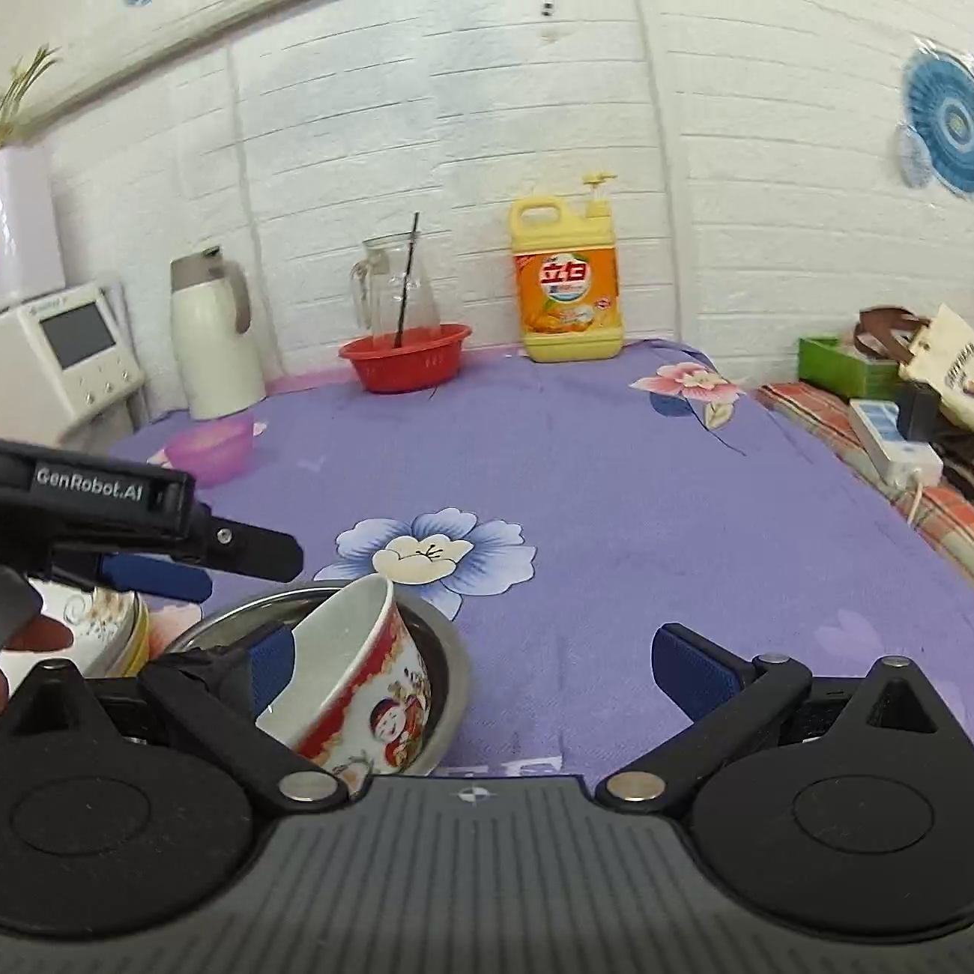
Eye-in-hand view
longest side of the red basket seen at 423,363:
14.2 cm
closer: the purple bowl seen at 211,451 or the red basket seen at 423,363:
the purple bowl
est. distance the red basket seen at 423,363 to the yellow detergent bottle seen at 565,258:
23.6 cm
